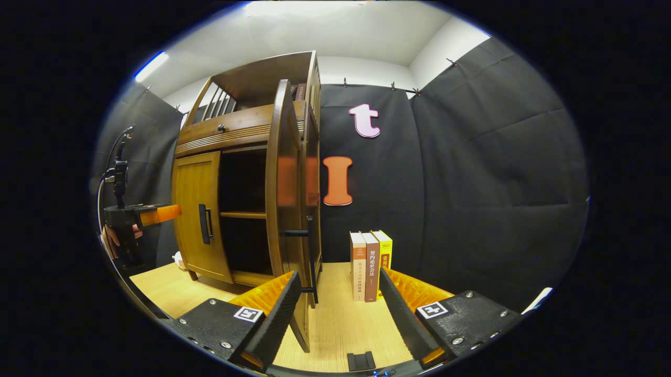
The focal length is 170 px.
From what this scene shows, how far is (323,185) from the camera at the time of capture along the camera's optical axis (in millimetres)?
1021

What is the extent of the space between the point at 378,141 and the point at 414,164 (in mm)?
299

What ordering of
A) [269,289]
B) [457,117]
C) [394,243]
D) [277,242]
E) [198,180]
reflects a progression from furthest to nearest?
[394,243] → [457,117] → [198,180] → [277,242] → [269,289]

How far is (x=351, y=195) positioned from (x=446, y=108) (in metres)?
0.89

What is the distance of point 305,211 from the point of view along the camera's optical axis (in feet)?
1.50

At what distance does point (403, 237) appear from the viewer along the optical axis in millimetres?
980

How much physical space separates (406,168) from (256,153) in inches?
34.38

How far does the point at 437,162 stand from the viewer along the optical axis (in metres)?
0.89

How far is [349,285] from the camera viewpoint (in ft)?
2.12

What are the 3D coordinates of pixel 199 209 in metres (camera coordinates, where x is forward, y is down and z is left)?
(0.406, 0.062, 0.444)

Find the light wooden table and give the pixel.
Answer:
(341,325)

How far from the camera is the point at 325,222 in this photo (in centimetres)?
101.7

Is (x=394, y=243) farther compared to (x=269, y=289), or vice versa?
(x=394, y=243)

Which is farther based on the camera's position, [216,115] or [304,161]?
[216,115]

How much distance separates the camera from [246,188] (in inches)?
32.32

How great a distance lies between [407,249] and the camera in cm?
97.3

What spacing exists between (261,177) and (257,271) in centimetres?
53.4

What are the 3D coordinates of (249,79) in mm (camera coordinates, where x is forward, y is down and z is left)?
(642, -724, 492)
